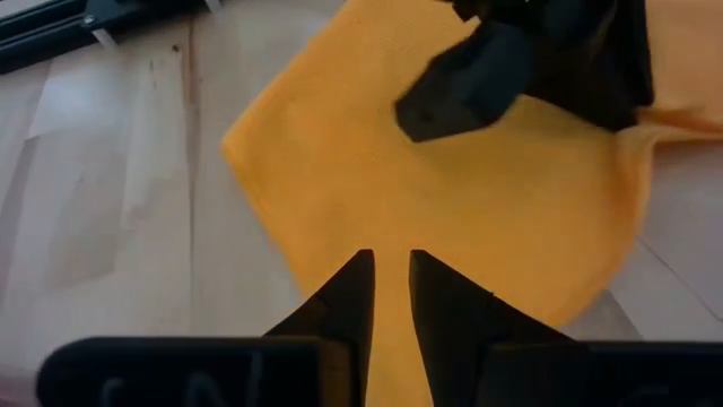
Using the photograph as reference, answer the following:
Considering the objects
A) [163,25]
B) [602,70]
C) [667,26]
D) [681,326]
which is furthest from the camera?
[163,25]

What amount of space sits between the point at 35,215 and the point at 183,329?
0.501ft

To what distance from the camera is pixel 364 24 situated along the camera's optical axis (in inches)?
9.78

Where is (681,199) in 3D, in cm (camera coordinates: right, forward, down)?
(14.9, 17.0, -0.3)

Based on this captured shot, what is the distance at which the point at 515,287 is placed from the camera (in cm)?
16.1

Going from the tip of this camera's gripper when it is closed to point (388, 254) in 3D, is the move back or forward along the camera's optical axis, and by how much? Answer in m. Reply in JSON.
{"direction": "forward", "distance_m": 0.070}

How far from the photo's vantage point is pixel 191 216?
0.215 metres

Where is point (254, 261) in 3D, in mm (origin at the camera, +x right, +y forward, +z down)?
(-57, 191, 29)

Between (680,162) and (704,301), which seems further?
(680,162)

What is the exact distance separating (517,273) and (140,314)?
0.615 feet

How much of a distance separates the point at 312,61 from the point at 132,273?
0.168 meters

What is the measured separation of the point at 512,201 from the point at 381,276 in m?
0.075

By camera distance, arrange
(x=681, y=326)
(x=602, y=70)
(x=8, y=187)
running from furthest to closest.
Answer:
(x=8, y=187) > (x=602, y=70) > (x=681, y=326)

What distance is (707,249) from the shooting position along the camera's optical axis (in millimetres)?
156

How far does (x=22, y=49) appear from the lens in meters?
0.341

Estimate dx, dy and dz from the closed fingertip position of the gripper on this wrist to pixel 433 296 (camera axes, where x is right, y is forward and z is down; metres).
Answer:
(0.005, -0.028, 0.001)

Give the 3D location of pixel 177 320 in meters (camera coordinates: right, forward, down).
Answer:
(-0.093, 0.181, 0.057)

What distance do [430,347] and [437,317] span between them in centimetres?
1.0

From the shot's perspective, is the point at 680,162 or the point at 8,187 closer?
the point at 680,162

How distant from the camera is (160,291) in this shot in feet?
0.630

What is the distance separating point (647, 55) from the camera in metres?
0.177

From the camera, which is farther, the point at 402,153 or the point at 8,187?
the point at 8,187

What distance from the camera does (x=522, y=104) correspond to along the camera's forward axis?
0.208m

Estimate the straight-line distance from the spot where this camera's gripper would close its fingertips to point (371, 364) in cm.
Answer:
6.4

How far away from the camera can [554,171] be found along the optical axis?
7.29 inches

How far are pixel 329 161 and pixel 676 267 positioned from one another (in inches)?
6.80

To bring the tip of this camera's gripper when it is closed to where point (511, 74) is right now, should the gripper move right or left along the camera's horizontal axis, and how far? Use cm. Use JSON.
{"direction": "right", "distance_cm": 4.2}
